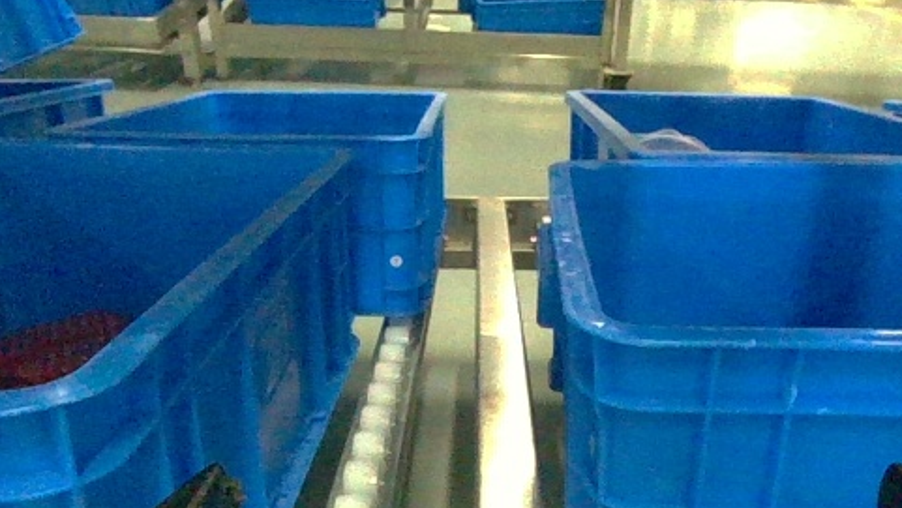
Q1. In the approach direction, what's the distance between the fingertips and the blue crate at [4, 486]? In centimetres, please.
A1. 8.2 cm.

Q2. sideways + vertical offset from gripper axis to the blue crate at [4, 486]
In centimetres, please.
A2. 14.4 cm left, 7.4 cm down.

